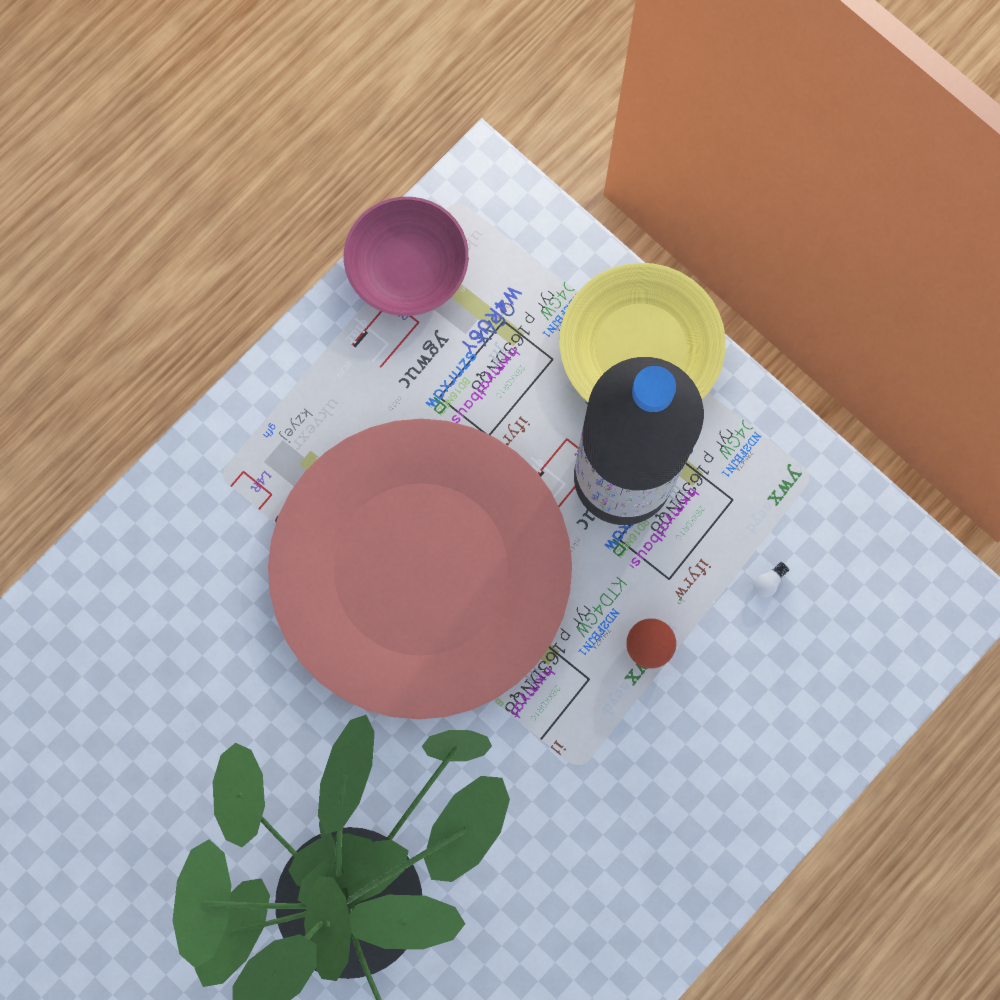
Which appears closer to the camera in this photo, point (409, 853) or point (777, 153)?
point (409, 853)

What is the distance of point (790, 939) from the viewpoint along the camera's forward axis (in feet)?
6.831

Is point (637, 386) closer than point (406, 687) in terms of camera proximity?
Yes

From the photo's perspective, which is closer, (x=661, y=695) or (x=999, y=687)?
(x=661, y=695)

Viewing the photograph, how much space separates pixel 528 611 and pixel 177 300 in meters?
0.944

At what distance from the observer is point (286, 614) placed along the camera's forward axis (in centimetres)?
147.8

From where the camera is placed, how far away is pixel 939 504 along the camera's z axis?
2186 millimetres

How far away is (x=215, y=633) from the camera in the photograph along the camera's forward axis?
149.1 centimetres

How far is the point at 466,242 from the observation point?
1.530 m

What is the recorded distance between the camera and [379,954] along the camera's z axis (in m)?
1.338

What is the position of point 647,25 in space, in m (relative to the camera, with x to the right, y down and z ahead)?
(0.152, -0.487, 1.761)

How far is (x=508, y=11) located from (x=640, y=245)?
0.374 m

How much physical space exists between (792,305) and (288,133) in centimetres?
71.5

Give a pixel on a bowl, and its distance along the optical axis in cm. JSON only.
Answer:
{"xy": [406, 256], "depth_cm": 155.3}

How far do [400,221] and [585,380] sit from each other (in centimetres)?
22.4

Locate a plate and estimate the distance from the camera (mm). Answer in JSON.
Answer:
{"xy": [420, 568], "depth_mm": 1498}

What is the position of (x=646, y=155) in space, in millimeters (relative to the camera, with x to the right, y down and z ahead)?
(174, -410, 2041)

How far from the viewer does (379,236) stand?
155.3cm

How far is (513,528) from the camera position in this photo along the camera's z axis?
4.925ft
